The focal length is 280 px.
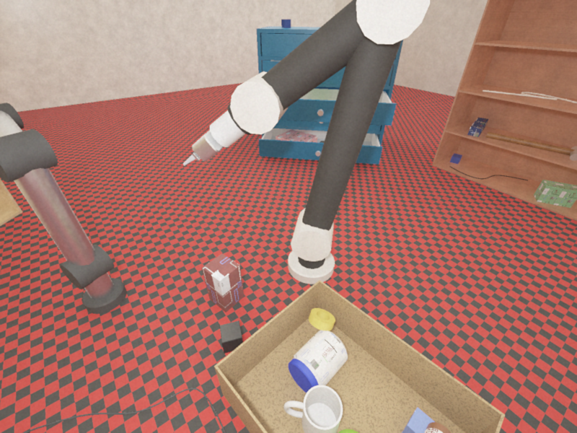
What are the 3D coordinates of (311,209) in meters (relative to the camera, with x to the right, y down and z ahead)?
(0.059, -0.018, 0.721)

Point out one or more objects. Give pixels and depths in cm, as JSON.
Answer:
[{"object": "mug", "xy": [318, 410], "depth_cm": 56.1}, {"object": "jar", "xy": [318, 360], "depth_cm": 56.3}]

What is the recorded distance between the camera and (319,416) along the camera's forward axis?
552 mm

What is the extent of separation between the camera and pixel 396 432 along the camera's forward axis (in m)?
0.535

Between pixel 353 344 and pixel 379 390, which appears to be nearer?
pixel 379 390

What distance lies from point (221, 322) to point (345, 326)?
317 millimetres

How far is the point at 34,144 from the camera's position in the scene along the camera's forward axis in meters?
0.527

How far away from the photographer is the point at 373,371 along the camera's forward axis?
627mm

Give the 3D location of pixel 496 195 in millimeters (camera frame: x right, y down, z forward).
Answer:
(929, -92, 1246)

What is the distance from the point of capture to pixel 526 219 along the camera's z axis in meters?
1.106

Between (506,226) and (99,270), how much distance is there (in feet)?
4.461

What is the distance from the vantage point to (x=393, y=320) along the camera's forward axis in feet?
2.409

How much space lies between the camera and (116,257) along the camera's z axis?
0.917 m

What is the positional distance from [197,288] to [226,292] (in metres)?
0.146

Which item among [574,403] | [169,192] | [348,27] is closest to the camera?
[348,27]

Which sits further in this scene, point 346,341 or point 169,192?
point 169,192

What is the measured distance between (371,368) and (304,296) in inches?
8.60

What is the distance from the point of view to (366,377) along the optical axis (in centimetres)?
61.7
